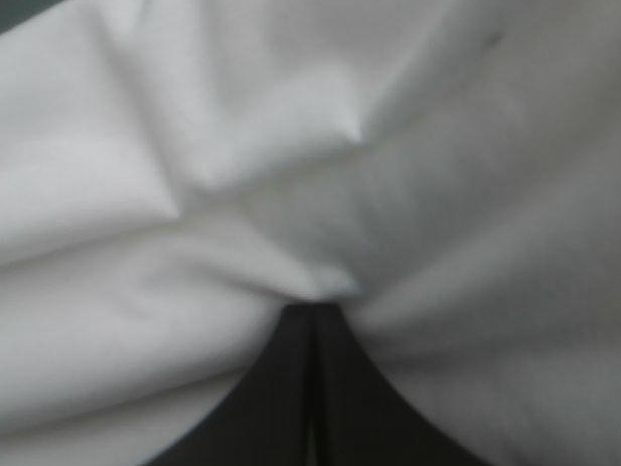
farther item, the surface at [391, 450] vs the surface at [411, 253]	the surface at [411, 253]
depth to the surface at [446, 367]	12.4 centimeters
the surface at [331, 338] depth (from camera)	9.9 centimeters
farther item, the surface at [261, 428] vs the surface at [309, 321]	the surface at [309, 321]
